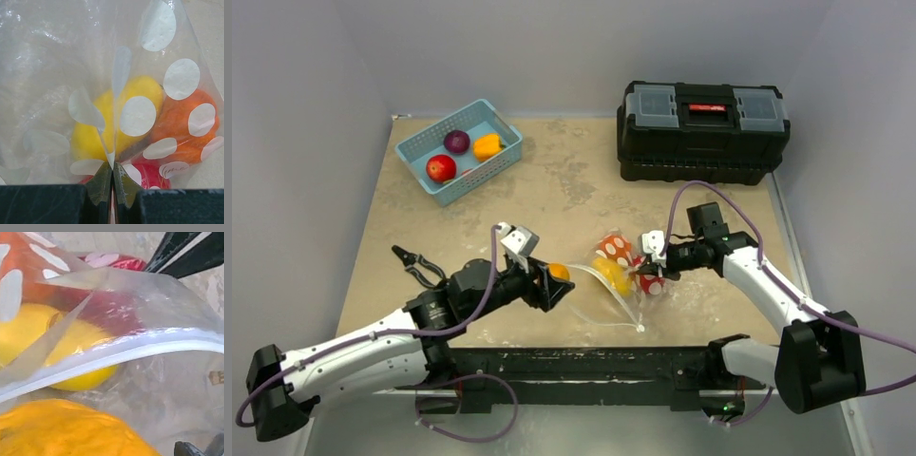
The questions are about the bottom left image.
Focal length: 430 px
please estimate depth for pixel (126, 445)
Use millimeters.
108 mm
Depth to pixel (77, 394), please. Use millimeters.
365 mm
From the camera's point of view, is pixel (116, 381) or pixel (213, 296) farther away?
Pixel (213, 296)
How far is pixel (127, 441) away from pixel (116, 381)? Use millimeters.
279 mm
Tell me the depth offset from pixel (127, 441) to pixel (165, 411). Use millimeters.
286 mm
